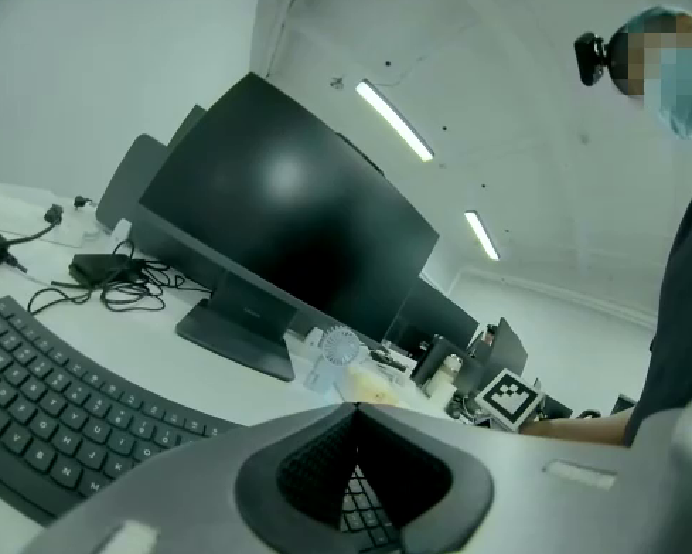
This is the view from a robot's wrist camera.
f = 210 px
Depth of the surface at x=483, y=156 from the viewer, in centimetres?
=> It's 241.7 cm away.
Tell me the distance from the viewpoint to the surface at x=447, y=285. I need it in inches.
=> That's 176.8 in.
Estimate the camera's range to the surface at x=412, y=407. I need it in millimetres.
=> It's 553 mm away.
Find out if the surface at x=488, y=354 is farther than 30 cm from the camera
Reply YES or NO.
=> YES
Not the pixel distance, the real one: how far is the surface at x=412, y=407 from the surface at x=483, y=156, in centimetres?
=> My estimate is 322.1 cm.
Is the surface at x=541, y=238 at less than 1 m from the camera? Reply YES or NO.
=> NO
